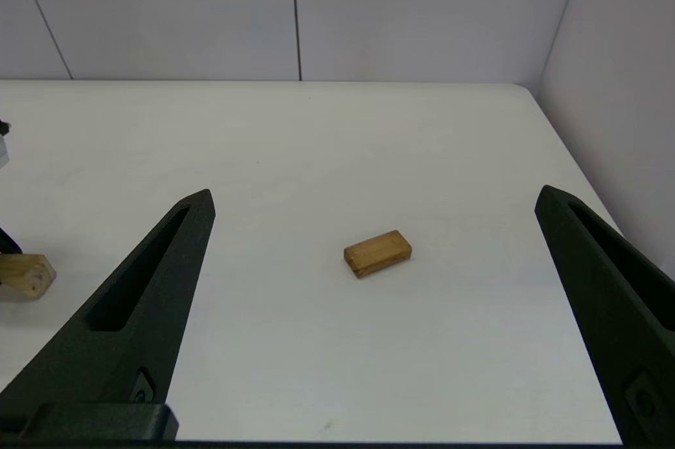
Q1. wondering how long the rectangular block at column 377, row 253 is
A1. 2.5 inches.

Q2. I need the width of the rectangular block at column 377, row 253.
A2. 1.3 inches.

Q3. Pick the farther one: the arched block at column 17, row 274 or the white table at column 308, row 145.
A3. The white table.

